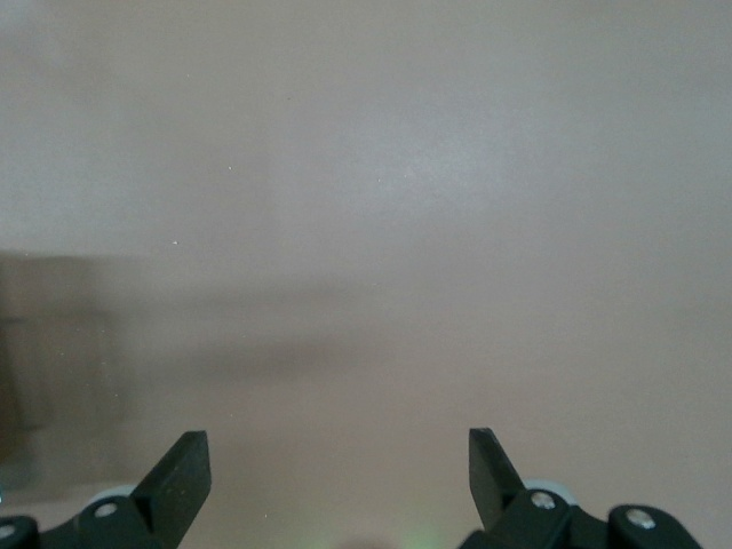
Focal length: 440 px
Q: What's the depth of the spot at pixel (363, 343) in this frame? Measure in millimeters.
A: The camera is 674 millimeters from the spot at pixel (363, 343).
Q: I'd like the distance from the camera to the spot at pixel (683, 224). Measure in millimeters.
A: That's 652 millimeters.
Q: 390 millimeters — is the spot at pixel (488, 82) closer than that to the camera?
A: No
